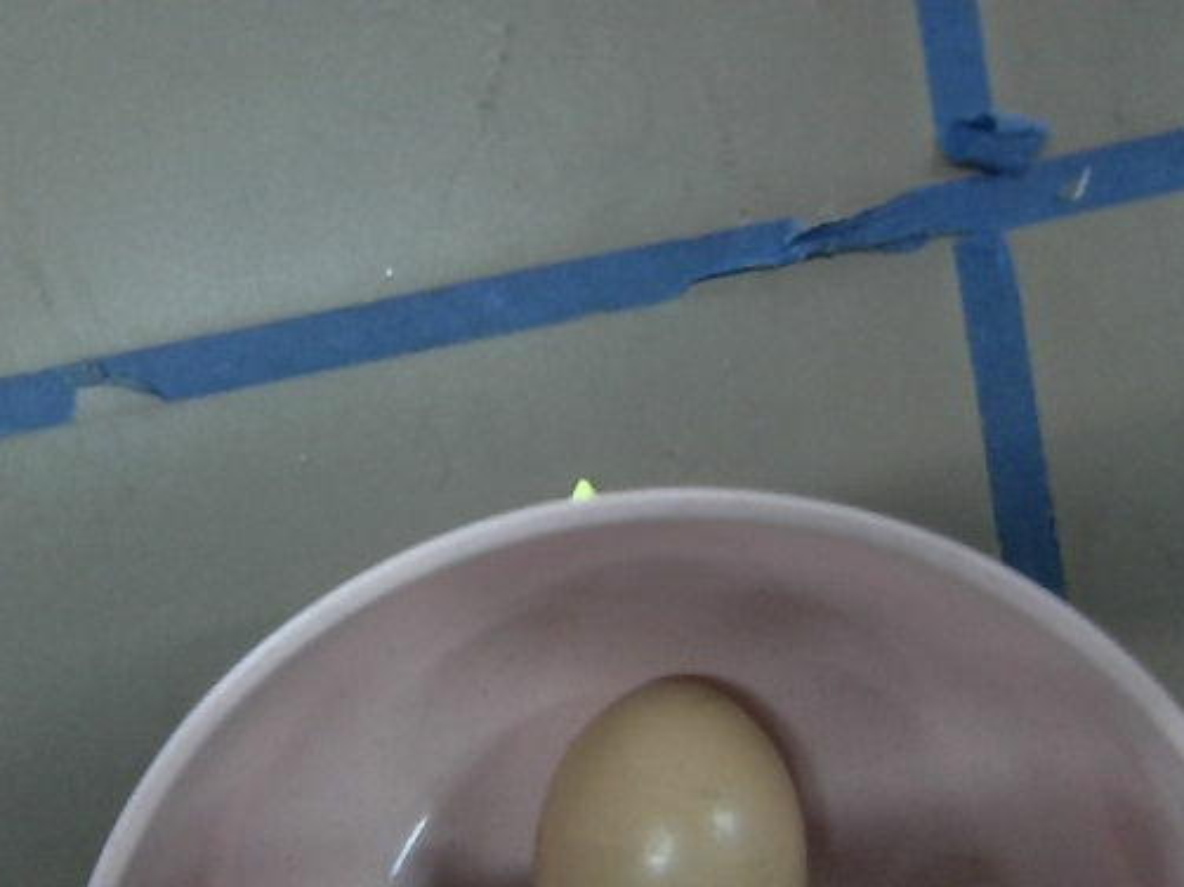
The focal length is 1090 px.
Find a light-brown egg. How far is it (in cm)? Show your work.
Position in the image: (673, 838)
Endpoints: (534, 868), (805, 868)
Size in pixels = 805 - 534 = 271 px
Real size ≈ 4.3 cm
Distance from the camera = focal length * real size / size in pixels = 1090 * 4.3 / 271 = 17.3 cm
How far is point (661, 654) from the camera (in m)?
0.178
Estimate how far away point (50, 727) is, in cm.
19.7
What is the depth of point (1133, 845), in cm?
14.5
